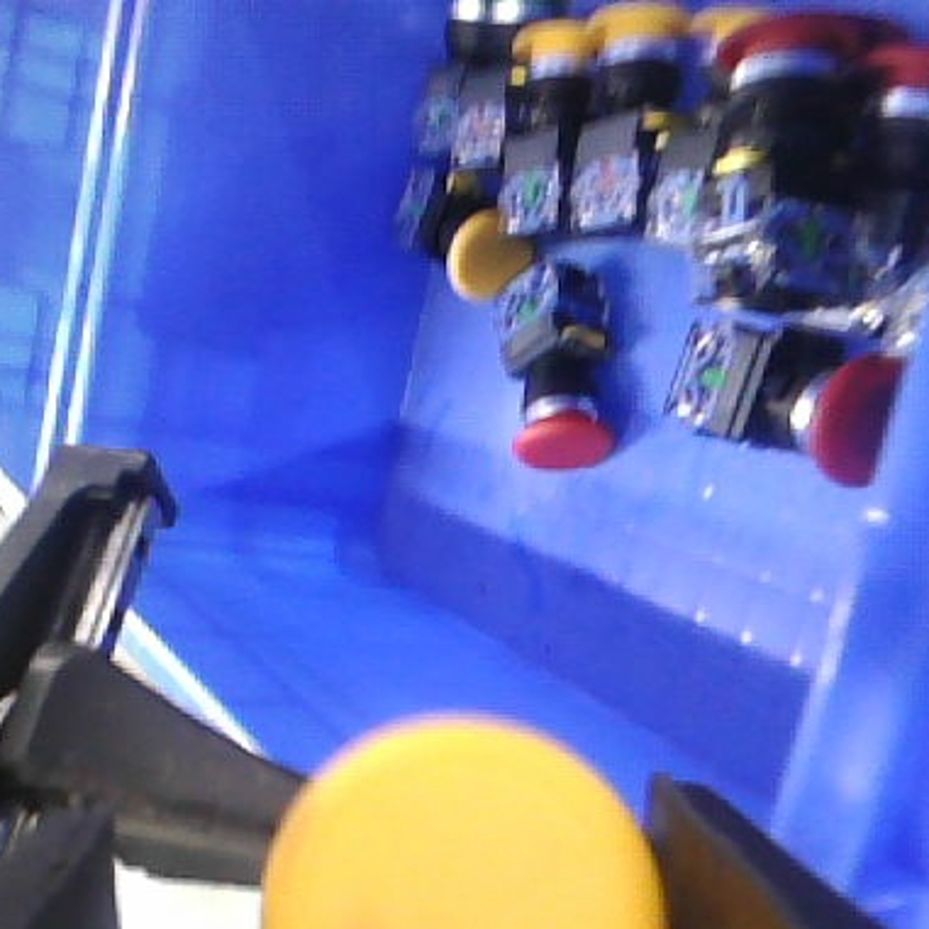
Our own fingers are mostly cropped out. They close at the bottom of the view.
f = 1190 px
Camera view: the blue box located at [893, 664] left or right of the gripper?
right
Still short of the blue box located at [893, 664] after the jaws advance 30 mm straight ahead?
yes
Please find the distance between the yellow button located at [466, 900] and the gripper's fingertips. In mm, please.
15
